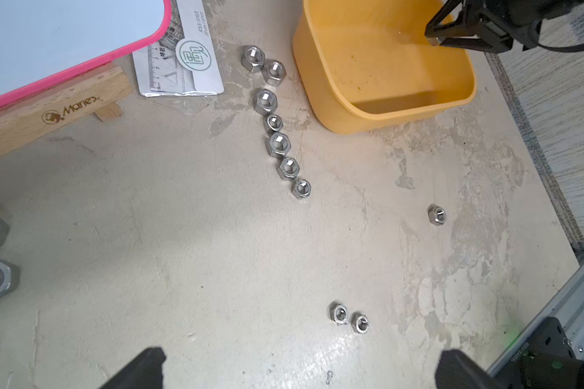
Suppose the whiteboard at (12, 17) and a cup placed at the exact middle of the image trade positions. Which way does the whiteboard at (12, 17) travel, right or left?
[1] right
[2] left
=> 1
Which way should the camera turn, right or left, for the whiteboard at (12, 17) to still be visible after whatever is at the centre of the current view has left the frame?
[1] right
[2] left
=> 2
